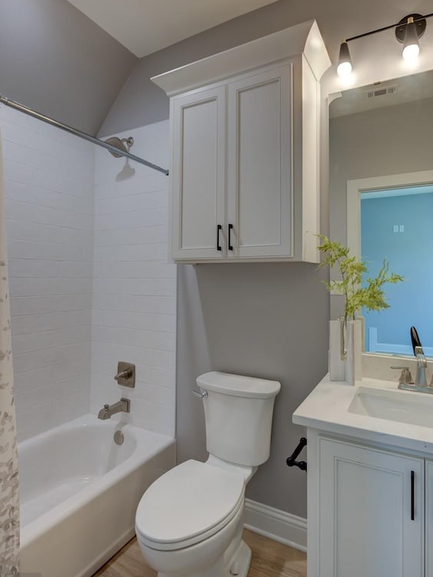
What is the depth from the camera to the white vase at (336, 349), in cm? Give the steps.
Edges: (338, 318), (338, 381)
Actual size across the line of sight ≈ 27.3 cm
Size in pixels = 381 - 318 = 63 px
Focal length ≈ 350 px
Distance from the camera = focal length * actual size / size in pixels = 350 * 27.3 / 63 = 151.7 cm
